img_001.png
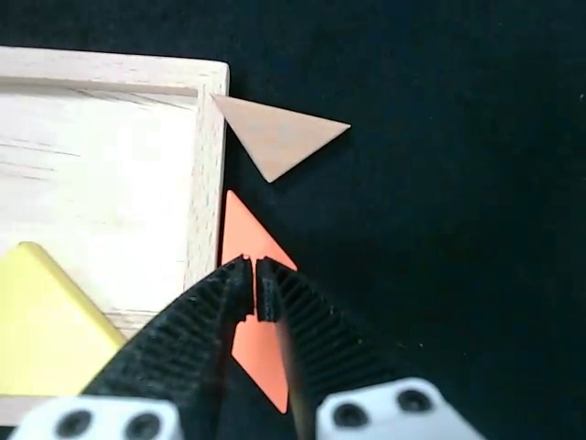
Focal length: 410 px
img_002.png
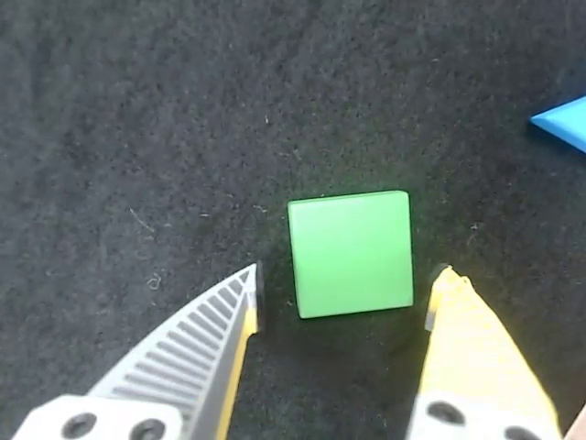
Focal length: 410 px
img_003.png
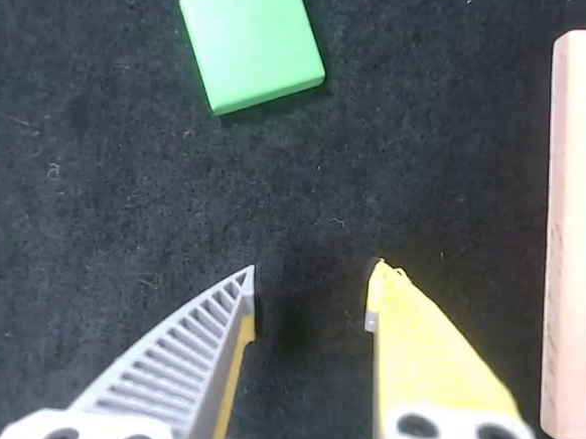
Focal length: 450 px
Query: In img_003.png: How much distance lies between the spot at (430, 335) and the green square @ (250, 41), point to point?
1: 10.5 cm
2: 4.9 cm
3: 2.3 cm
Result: 1
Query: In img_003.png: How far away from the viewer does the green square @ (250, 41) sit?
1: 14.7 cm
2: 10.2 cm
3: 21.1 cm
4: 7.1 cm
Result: 1
